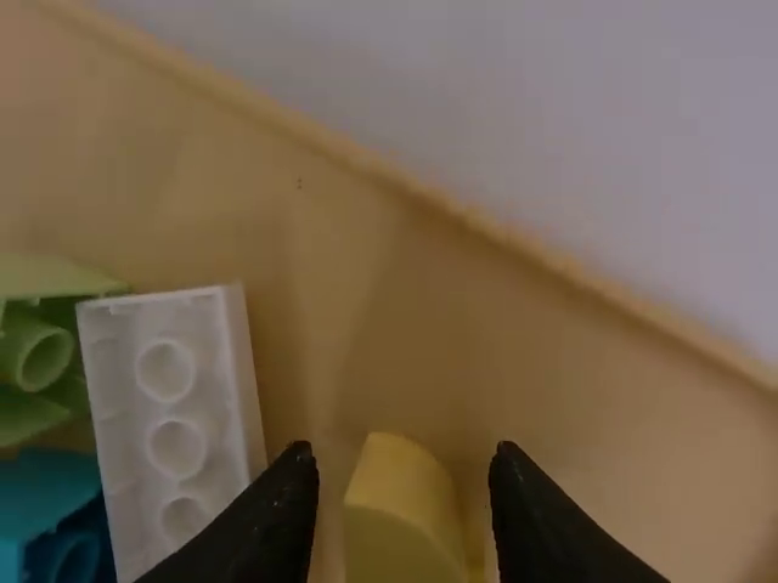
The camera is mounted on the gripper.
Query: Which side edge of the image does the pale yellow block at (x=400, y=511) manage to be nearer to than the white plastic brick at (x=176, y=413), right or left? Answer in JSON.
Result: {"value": "right"}
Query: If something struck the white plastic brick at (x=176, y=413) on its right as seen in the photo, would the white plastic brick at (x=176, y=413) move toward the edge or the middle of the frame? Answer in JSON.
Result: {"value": "the edge"}
